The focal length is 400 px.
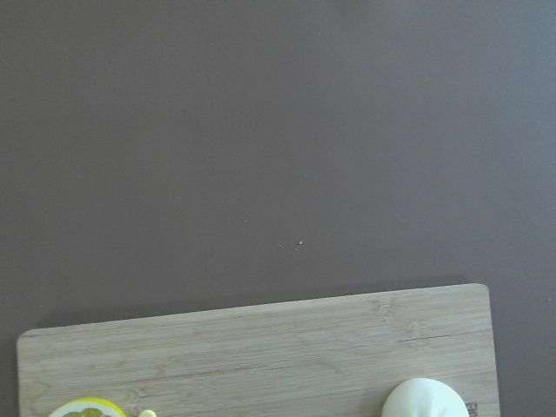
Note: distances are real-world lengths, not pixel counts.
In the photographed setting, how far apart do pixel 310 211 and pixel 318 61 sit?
0.120 metres

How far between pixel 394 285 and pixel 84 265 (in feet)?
0.755

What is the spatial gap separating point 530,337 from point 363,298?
154mm

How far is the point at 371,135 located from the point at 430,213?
79mm

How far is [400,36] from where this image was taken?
33.3 cm

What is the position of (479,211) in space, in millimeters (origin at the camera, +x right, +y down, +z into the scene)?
(166, 1, 332)

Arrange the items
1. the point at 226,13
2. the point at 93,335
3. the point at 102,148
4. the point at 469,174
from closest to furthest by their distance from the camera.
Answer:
the point at 93,335
the point at 102,148
the point at 226,13
the point at 469,174

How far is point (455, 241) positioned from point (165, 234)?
0.748 ft

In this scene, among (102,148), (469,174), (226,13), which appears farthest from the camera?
(469,174)

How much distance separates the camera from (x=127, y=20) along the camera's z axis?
300mm

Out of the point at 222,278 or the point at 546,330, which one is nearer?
the point at 222,278

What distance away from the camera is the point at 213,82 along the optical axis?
306 mm

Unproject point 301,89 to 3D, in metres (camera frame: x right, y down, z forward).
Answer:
(0.018, -0.095, 0.316)

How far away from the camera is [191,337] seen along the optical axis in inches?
10.85

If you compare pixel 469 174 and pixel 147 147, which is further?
pixel 469 174

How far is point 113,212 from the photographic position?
11.36 inches

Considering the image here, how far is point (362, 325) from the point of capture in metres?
0.293

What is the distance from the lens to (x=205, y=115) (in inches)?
11.96

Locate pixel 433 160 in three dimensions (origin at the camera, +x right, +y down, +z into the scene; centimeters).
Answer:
(12.7, -4.1, 32.9)

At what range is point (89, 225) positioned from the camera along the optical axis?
285 mm

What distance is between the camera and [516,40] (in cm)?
34.9

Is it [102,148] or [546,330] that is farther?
[546,330]

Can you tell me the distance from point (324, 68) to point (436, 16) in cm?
11.0
